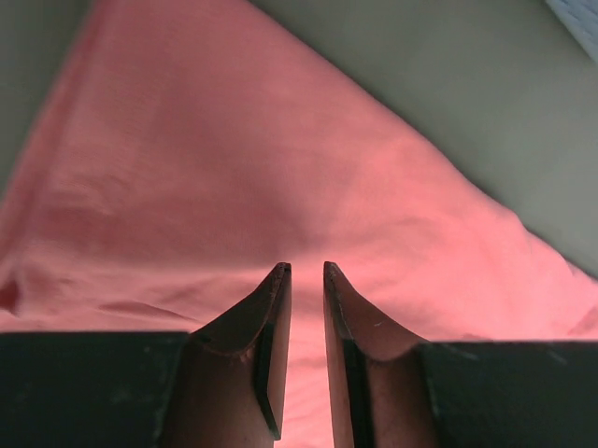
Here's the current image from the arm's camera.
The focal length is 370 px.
How far do I shift left or right to line up with the red cloth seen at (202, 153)? I need it in inches. Number only. Positive means right. -1.4
What's the along-axis gap between the gripper tips and the red cloth? I need it in inches. Number only. 0.8
